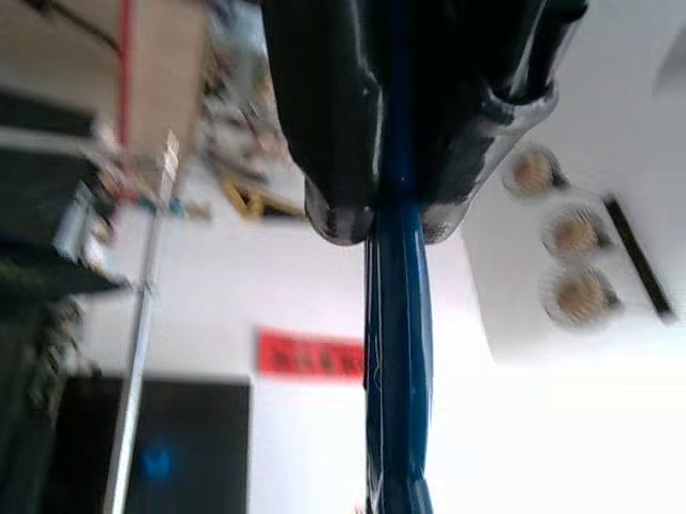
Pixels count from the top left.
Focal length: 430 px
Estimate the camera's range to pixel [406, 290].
I'd say 0.075 m.
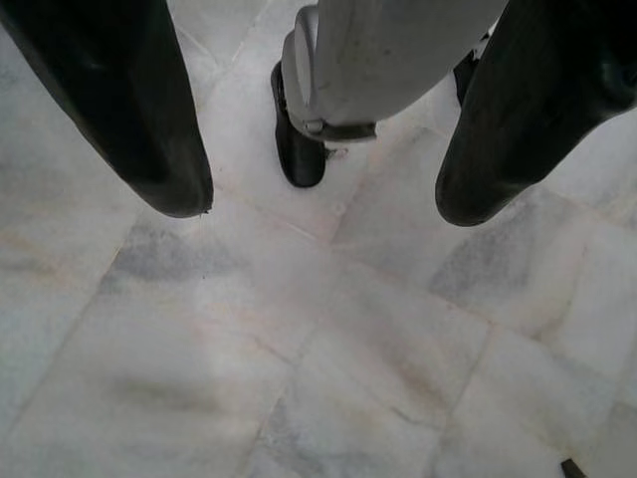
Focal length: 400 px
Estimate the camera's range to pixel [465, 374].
I'd say 0.657 m.
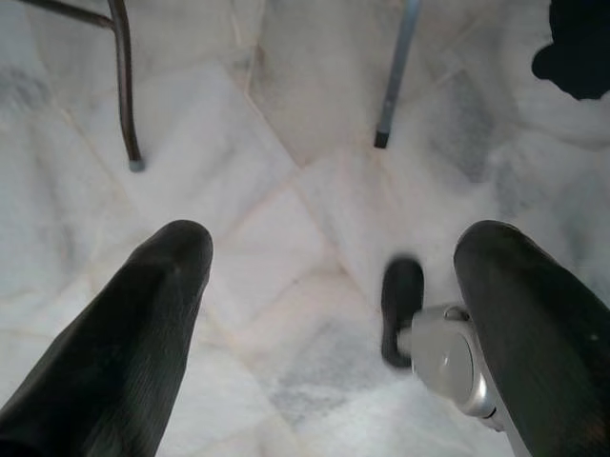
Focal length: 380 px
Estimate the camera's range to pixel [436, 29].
I'd say 0.641 m.
